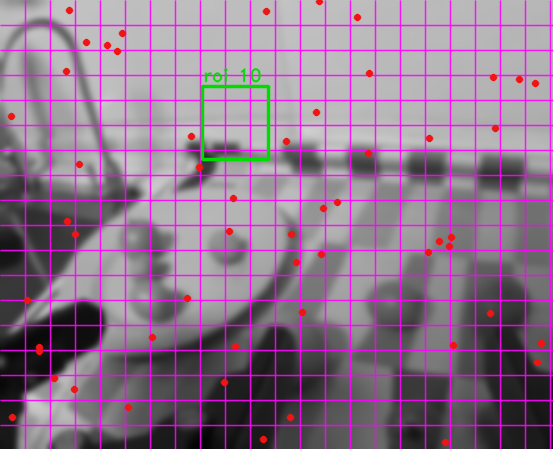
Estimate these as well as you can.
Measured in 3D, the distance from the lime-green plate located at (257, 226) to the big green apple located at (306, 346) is 16.6 cm.
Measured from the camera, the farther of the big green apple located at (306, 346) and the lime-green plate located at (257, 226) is the lime-green plate.
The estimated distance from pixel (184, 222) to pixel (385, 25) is 27.6 cm.
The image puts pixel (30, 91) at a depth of 68.5 cm.
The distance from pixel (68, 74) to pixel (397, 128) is 51.7 cm.
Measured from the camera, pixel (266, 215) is 40.1 cm away.
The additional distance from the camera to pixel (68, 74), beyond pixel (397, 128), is 18.4 cm.
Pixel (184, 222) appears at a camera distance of 44.2 cm.
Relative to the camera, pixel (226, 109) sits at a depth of 51.4 cm.
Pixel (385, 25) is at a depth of 37.3 cm.
